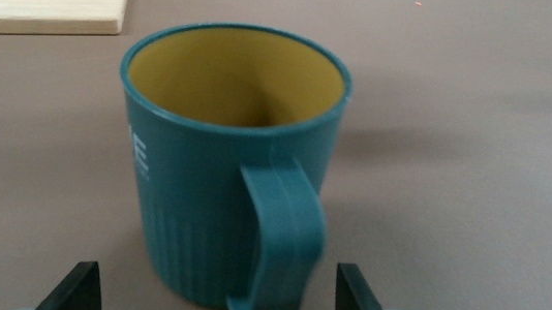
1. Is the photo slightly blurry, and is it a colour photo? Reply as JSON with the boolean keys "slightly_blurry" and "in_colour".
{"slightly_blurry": true, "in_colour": true}
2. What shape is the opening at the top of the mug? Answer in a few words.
Round, like a circle
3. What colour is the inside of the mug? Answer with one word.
Yellow
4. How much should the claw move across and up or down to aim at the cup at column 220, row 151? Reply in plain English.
The move is 0.4 cm right and 6.1 cm up.
